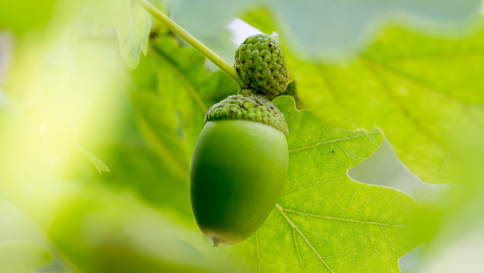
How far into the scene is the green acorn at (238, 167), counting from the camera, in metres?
0.100m, roughly.
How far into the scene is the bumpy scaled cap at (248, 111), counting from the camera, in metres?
0.107m, roughly.
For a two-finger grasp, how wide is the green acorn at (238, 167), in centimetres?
1.8cm
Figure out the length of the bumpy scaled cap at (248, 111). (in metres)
Around 0.015m long.
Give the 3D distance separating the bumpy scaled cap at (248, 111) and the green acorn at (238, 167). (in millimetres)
My estimate is 13mm.
